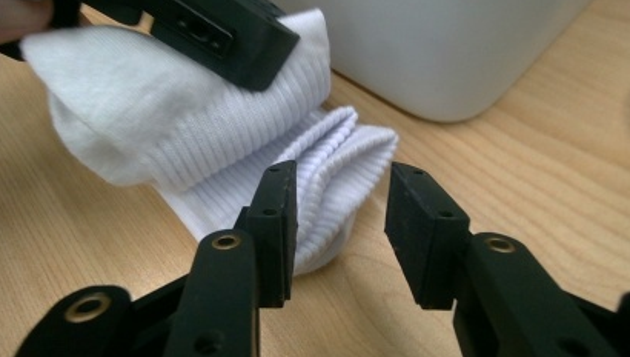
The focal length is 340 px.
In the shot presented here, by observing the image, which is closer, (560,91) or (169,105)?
(169,105)

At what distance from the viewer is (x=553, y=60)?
0.605ft

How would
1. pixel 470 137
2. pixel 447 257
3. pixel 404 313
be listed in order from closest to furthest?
pixel 447 257 < pixel 404 313 < pixel 470 137

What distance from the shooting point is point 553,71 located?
180 millimetres

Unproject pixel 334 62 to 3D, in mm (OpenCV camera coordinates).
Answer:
(11, -64, 183)

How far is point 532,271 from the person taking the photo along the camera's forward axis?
0.061 metres

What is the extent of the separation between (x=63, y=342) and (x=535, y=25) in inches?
6.44

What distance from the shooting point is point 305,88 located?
130 mm

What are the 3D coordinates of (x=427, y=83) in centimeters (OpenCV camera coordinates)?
(5.0, -4.2, 14.7)

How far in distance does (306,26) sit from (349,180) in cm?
5.9

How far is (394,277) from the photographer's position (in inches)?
5.24

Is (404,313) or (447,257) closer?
(447,257)

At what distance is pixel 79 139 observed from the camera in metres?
0.112

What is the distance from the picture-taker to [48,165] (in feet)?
0.572

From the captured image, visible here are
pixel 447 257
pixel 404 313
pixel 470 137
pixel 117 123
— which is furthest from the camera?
pixel 470 137

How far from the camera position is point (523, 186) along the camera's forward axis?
0.486 feet

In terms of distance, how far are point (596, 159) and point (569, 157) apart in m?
0.012

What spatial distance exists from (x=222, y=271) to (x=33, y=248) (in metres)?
0.144

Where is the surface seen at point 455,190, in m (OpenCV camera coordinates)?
(0.063, 0.005, 0.150)

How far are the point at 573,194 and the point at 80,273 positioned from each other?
8.52 inches

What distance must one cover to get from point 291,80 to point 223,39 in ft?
0.095

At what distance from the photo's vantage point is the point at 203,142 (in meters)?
0.119

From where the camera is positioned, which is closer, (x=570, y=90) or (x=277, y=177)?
(x=277, y=177)
